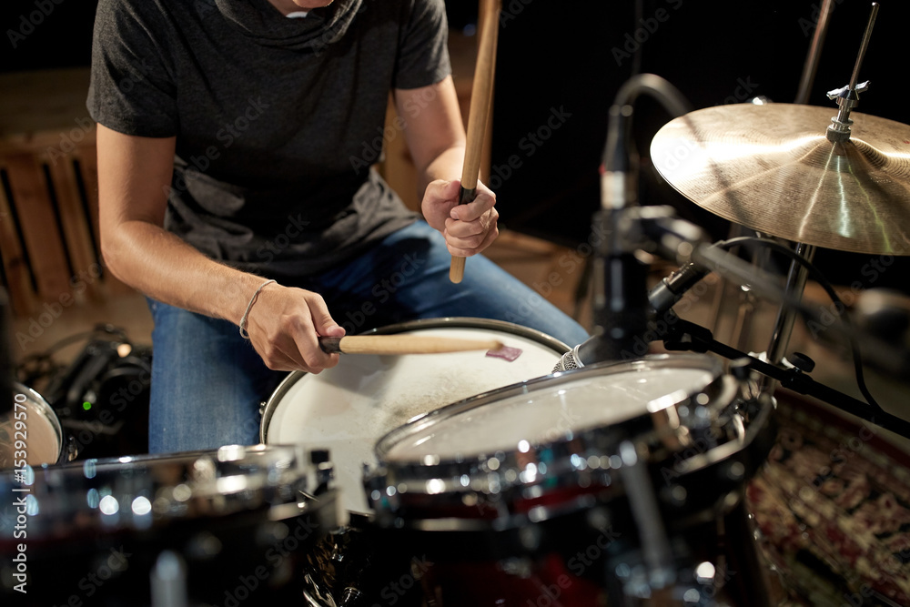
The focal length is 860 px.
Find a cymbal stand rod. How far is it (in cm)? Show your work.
Pixel: (787, 311)
Opposite edges: (767, 391), (805, 244)
Size in the image = √((805 - 767)² + (391 - 244)²) = 152 px
Actual size ≈ 18.7 cm
Distance = focal length · actual size / size in the image = 860 · 18.7 / 152 = 105.8 cm
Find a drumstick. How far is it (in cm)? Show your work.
Pixel: (403, 344)
Opposite edges: (319, 344), (501, 344)
Size in the image = 501 - 319 = 182 px
Actual size ≈ 19.2 cm
Distance = focal length · actual size / size in the image = 860 · 19.2 / 182 = 90.7 cm
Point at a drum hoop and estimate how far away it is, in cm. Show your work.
Pixel: (545, 380)
Opposite edges: (376, 443), (714, 359)
Size in the image = √((714 - 376)² + (443 - 359)²) = 348 px
Actual size ≈ 31.6 cm
Distance = focal length · actual size / size in the image = 860 · 31.6 / 348 = 78.1 cm
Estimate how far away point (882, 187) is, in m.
0.91
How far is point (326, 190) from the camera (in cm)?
114.0
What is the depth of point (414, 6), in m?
1.14
